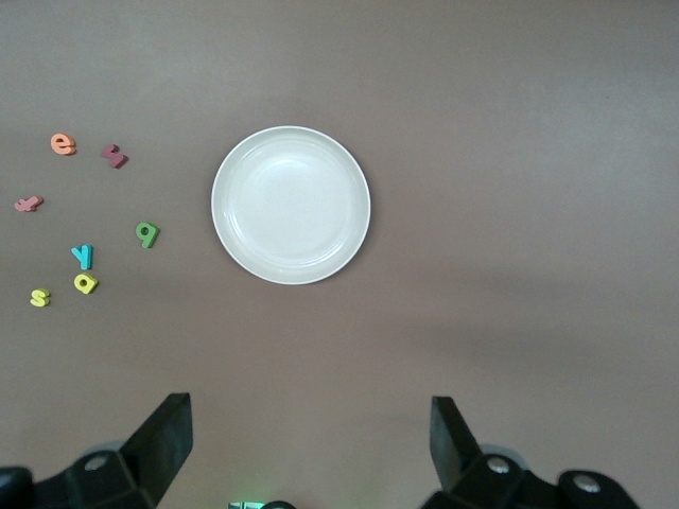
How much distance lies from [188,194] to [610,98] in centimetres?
54.4

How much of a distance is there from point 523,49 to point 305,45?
262mm

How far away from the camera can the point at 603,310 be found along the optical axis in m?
0.561

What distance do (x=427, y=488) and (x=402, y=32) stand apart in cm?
64.9

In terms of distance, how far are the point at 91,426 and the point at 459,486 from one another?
0.705 meters

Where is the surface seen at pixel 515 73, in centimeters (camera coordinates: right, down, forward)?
(20.9, -22.1, 49.3)

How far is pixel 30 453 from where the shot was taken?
64.1cm

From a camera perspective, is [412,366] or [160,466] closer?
[160,466]

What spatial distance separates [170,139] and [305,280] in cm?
25.0

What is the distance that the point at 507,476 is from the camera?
0.327 ft

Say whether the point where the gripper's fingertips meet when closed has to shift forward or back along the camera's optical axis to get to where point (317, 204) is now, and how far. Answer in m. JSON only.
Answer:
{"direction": "forward", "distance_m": 0.370}

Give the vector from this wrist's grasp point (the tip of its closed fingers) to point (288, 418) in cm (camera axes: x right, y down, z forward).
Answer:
(-7.0, 18.3, 44.9)

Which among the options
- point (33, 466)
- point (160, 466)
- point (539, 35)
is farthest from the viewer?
point (33, 466)

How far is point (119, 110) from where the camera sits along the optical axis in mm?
515

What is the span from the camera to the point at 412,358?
1.917 ft

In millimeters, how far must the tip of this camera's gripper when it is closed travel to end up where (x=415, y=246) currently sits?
405

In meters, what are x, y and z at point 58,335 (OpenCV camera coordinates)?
(-0.413, 0.116, 0.592)

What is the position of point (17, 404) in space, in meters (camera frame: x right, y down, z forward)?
(-0.495, 0.226, 0.620)

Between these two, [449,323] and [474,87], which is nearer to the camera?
[474,87]

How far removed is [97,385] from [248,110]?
1.516 feet

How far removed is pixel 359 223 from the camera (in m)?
0.526

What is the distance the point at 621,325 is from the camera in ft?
1.853

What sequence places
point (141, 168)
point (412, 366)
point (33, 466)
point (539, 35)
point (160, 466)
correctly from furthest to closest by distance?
1. point (33, 466)
2. point (412, 366)
3. point (141, 168)
4. point (539, 35)
5. point (160, 466)

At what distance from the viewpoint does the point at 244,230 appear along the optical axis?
54.2 cm

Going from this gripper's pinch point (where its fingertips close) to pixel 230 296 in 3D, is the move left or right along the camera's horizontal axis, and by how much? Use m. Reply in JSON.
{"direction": "left", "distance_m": 0.144}

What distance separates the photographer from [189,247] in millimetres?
556

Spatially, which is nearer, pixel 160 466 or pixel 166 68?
pixel 160 466
